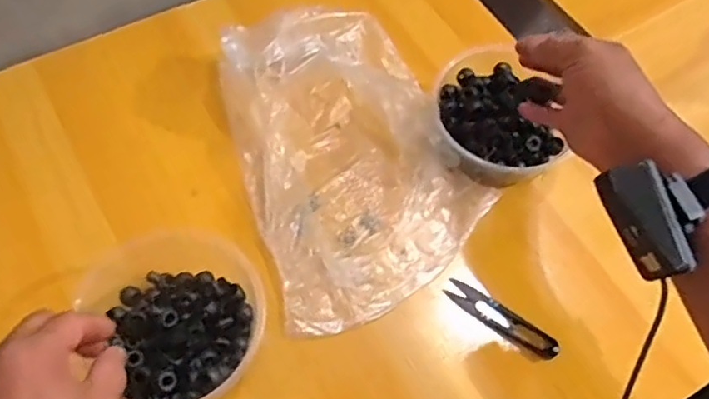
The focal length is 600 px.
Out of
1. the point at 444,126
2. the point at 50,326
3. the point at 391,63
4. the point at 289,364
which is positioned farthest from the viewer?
the point at 391,63

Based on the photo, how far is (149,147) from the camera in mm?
578

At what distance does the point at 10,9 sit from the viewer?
0.606 m

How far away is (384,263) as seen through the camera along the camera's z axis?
52.9 centimetres

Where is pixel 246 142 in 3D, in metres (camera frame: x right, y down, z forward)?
(-0.107, -0.057, 0.592)

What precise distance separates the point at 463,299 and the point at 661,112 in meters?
0.216

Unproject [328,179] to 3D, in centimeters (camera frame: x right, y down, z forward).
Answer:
(-2.5, -1.9, 56.9)

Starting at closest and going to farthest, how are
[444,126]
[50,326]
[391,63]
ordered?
[50,326] < [444,126] < [391,63]

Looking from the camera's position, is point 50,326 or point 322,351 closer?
point 50,326

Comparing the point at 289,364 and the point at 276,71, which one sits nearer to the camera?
the point at 289,364

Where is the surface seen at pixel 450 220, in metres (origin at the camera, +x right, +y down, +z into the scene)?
(0.088, 0.019, 0.555)

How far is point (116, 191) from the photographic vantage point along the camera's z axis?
553mm

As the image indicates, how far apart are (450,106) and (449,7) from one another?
0.174 meters

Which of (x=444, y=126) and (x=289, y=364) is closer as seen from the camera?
(x=289, y=364)

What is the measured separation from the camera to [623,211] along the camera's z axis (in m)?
0.363

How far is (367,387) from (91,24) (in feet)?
1.567

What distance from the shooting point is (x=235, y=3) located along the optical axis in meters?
0.665

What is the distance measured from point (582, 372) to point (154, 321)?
1.144 feet

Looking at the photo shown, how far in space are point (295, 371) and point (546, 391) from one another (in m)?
0.204

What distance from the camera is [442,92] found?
0.577m

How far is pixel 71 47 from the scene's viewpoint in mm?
623

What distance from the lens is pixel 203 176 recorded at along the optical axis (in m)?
0.565

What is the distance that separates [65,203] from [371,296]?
0.294 m
